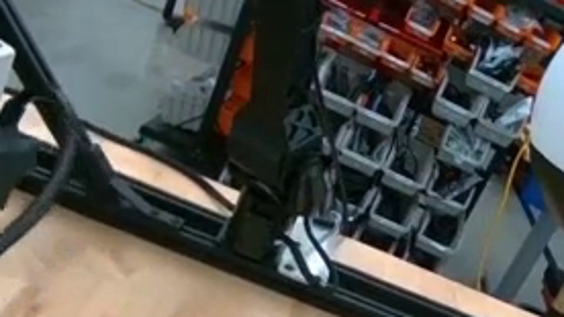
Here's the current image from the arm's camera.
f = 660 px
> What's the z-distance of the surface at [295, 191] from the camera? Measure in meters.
0.6
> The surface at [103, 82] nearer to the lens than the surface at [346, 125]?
no
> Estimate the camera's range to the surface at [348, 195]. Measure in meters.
2.3
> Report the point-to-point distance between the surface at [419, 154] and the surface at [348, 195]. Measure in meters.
0.3
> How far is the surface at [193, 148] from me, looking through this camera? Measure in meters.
2.8
